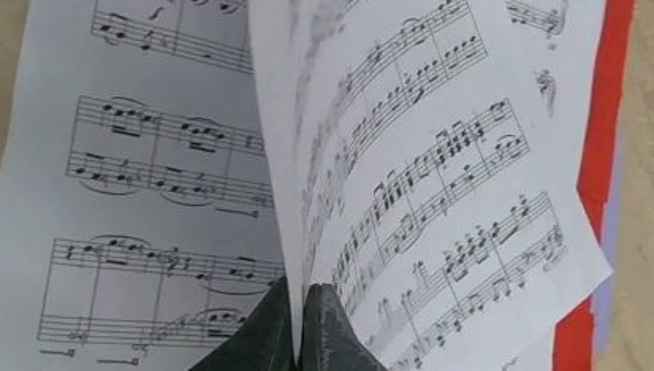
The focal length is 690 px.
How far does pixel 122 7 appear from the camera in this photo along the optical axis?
0.648 ft

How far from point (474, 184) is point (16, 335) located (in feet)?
0.516

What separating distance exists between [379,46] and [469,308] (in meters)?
0.100

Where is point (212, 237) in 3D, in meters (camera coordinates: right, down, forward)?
(-0.035, 0.016, 0.213)

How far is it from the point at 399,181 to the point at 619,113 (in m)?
0.120

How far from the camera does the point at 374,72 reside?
228 mm

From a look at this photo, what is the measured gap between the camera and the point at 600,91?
281mm

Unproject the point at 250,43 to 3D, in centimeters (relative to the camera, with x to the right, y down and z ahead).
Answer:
(-2.2, -4.2, 20.0)

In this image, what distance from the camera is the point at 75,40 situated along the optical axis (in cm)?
19.2

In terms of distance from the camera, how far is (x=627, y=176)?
0.968 ft

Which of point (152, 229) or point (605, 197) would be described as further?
point (605, 197)

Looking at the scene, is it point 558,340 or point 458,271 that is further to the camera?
point 558,340

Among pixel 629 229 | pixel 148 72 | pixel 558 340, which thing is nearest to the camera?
pixel 148 72

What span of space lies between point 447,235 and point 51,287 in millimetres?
132

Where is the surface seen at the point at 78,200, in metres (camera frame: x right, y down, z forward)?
(-0.070, 0.004, 0.194)

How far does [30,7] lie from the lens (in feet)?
0.612

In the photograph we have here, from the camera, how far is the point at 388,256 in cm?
23.3

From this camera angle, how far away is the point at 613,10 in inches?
11.07

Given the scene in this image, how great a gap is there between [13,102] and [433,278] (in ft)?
0.479

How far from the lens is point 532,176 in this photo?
0.859 ft

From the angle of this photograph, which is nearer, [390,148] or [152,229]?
[152,229]

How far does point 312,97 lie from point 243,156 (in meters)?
0.029

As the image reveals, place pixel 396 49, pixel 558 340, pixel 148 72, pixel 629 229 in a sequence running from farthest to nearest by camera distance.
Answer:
1. pixel 629 229
2. pixel 558 340
3. pixel 396 49
4. pixel 148 72
